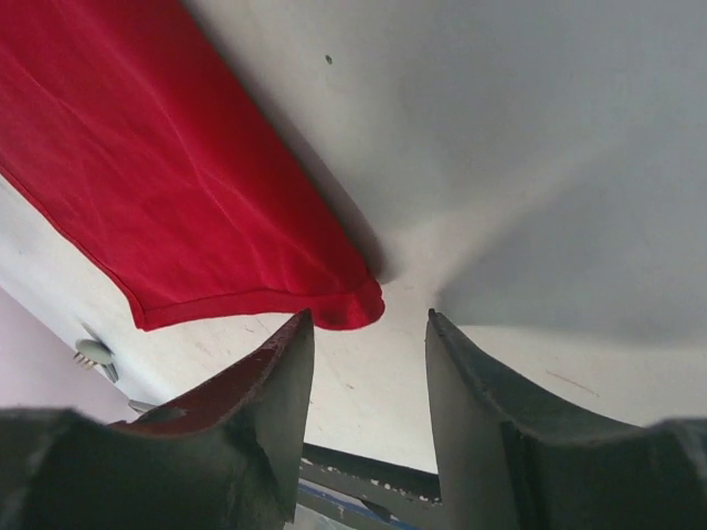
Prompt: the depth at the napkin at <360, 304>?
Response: The estimated depth of the napkin at <360, 304> from the camera is 14.5 cm.

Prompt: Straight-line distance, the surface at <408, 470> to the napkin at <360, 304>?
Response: Between the surface at <408, 470> and the napkin at <360, 304>, the distance is 17.3 cm.

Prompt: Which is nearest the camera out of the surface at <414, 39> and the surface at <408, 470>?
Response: Checking the surface at <414, 39> against the surface at <408, 470>, the one with less depth is the surface at <414, 39>.

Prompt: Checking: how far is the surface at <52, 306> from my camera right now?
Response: The surface at <52, 306> has a depth from the camera of 57.8 cm.

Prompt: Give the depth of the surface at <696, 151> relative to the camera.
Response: The surface at <696, 151> has a depth from the camera of 7.6 cm.

